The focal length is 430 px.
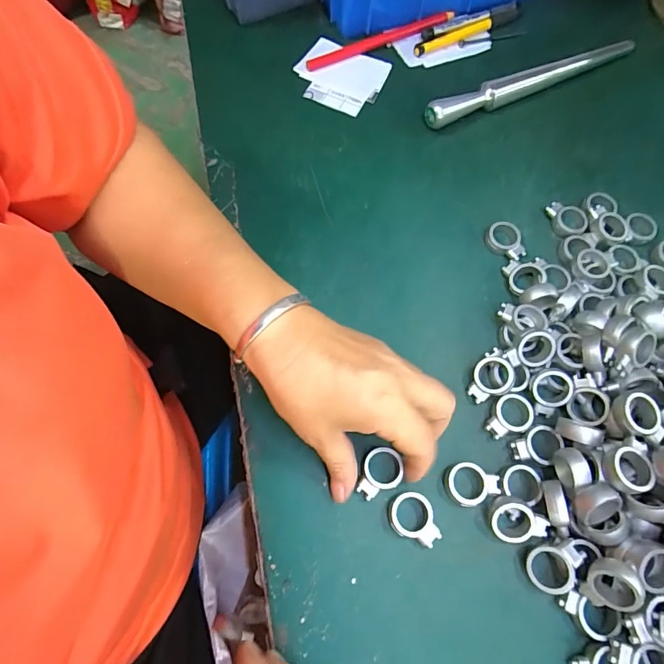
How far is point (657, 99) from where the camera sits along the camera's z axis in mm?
401

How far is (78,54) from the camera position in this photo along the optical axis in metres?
0.208

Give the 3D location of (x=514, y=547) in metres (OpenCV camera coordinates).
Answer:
(0.114, 0.135, 0.267)

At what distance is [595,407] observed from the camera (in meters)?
0.296

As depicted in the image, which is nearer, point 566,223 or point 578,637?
point 578,637

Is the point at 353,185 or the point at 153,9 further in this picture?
the point at 153,9

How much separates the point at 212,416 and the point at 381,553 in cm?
29.1

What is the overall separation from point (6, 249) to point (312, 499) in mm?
209

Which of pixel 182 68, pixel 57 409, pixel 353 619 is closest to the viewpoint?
pixel 57 409

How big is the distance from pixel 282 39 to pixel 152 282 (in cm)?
30.7

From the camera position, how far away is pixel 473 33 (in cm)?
42.7

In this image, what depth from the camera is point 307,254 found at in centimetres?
34.3

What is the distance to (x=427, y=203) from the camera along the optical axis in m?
0.360

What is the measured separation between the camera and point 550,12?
0.428 m

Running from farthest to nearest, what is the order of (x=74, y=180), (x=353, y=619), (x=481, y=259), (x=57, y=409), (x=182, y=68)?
(x=182, y=68)
(x=481, y=259)
(x=353, y=619)
(x=74, y=180)
(x=57, y=409)

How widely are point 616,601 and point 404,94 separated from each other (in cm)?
42.2

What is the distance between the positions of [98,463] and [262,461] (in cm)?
10.3

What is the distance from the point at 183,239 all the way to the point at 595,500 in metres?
0.281

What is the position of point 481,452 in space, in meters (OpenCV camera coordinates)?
(0.102, 0.082, 0.290)

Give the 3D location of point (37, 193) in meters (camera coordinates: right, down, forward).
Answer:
(-0.135, -0.064, 0.196)

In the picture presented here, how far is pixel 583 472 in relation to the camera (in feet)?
0.840

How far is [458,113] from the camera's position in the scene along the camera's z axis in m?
0.382

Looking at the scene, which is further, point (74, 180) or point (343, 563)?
point (343, 563)
